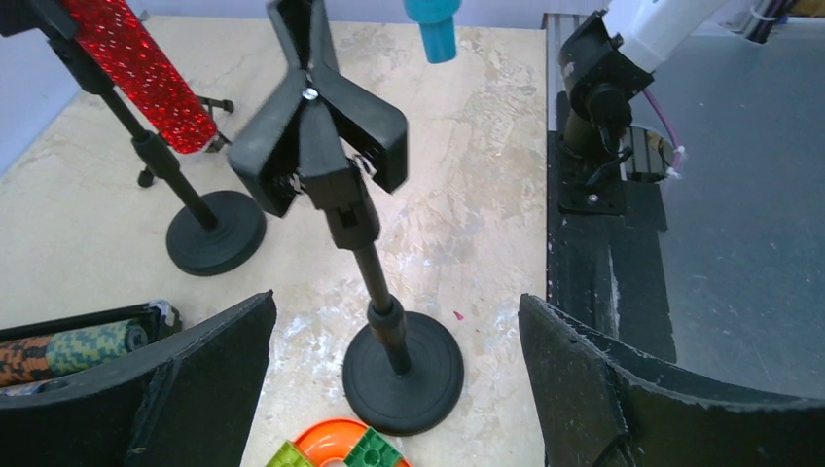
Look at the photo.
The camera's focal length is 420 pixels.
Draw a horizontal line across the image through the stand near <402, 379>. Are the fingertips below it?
no
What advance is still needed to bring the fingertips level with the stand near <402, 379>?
68mm
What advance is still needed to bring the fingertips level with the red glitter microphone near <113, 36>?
187mm
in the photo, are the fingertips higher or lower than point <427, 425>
higher
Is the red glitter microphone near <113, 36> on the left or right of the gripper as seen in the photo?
left
